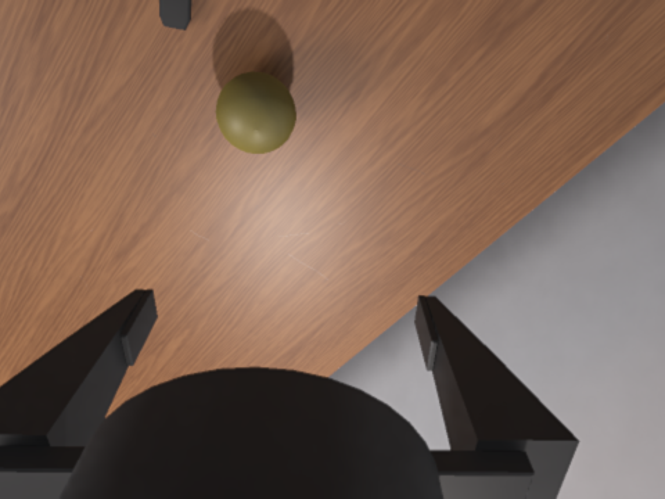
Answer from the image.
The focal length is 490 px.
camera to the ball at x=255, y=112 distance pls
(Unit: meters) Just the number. 0.322
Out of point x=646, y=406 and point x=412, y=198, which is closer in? point x=412, y=198
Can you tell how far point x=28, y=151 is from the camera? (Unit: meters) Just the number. 0.380
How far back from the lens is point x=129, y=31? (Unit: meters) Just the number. 0.332
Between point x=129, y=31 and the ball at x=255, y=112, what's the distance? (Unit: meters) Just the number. 0.105
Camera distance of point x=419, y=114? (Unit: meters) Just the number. 0.393
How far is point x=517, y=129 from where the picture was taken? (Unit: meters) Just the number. 0.412
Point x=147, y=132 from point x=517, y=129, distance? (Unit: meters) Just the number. 0.303
